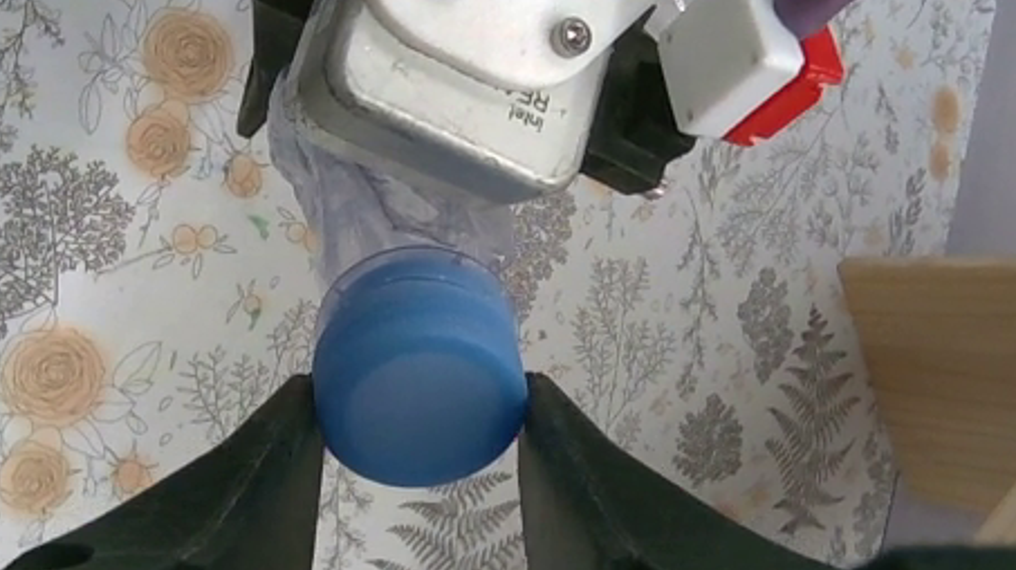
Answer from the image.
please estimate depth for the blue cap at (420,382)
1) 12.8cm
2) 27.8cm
1)
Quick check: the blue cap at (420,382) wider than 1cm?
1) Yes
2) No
1)
